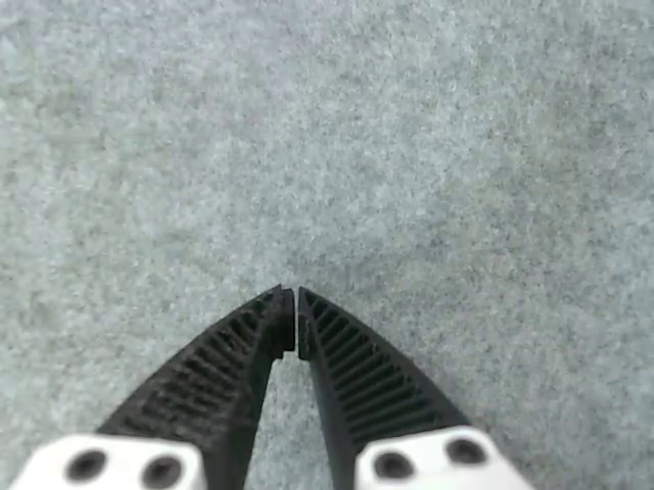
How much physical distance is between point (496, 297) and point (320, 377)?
66 millimetres

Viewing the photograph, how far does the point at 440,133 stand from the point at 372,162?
0.90 inches

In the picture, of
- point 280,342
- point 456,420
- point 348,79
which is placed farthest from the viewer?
point 348,79

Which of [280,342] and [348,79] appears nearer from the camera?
[280,342]

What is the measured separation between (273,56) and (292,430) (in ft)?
0.362

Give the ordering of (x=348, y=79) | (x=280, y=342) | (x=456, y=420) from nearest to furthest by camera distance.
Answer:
(x=456, y=420), (x=280, y=342), (x=348, y=79)

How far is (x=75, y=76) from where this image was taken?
13.7 cm

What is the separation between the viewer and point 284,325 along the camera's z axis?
0.119 metres

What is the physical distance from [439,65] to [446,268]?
0.062 meters

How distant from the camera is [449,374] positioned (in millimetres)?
135

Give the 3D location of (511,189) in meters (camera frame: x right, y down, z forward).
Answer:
(0.057, -0.015, 0.140)

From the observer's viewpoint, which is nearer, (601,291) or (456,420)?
(456,420)

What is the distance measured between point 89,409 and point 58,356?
0.017 m

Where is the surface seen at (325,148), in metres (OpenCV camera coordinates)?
(0.001, -0.027, 0.139)

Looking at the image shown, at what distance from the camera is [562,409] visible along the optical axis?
136 mm

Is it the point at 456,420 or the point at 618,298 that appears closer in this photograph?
the point at 456,420

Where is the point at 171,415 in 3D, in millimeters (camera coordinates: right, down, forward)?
(-27, 31, 83)

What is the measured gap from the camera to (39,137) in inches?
5.35

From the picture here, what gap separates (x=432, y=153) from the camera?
5.51 inches

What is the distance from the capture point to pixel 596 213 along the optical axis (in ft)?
0.463

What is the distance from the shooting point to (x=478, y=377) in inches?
5.34

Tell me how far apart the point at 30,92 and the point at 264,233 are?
8.0 centimetres

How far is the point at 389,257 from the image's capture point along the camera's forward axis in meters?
0.137
